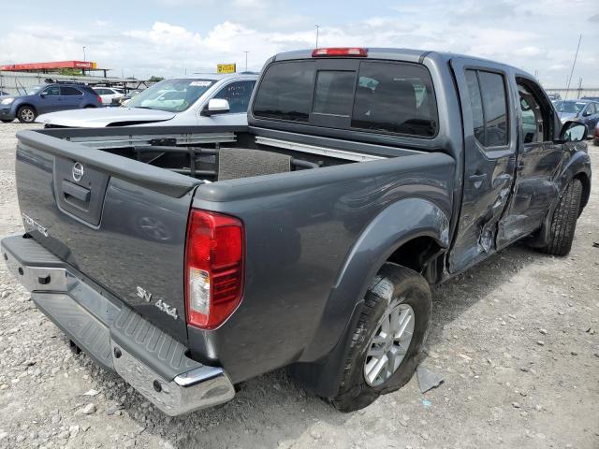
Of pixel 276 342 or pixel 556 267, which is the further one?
pixel 556 267

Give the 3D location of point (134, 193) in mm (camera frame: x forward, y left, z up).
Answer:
(1903, 670, 127)

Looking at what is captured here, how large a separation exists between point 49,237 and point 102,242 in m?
0.67

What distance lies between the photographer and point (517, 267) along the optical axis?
490 cm

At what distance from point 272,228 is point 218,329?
0.43 m

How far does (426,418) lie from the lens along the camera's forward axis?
2602 millimetres

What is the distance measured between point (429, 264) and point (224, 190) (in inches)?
71.3

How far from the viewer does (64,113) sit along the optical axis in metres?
6.71

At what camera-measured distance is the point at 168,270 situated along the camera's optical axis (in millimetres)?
1807

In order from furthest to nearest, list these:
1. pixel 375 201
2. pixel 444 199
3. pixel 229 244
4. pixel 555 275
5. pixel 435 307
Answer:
pixel 555 275
pixel 435 307
pixel 444 199
pixel 375 201
pixel 229 244

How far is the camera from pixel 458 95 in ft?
9.68

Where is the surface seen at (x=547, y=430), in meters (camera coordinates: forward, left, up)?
(2.56, -1.35, -1.13)

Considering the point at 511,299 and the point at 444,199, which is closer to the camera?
the point at 444,199

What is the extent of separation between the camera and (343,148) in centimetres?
335

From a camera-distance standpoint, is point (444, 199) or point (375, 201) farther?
point (444, 199)

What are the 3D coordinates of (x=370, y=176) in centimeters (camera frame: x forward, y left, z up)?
(219, -33, 22)

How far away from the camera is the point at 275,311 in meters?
1.90

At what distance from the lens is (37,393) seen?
8.52 feet

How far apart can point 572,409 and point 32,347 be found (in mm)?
3332

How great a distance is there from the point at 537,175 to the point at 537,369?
1.77 metres

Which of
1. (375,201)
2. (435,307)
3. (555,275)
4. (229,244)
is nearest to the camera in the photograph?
(229,244)

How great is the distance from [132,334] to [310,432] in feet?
3.59

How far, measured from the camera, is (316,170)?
2020 millimetres
